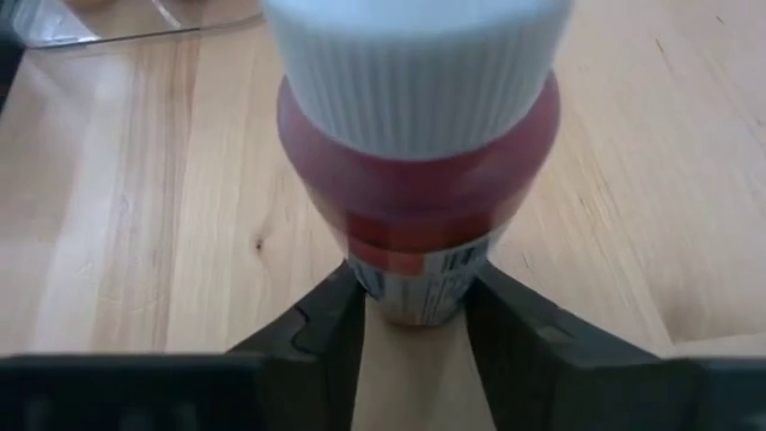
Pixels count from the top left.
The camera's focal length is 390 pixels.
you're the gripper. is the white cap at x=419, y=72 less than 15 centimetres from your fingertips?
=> yes
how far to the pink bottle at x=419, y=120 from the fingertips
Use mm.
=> 73 millimetres
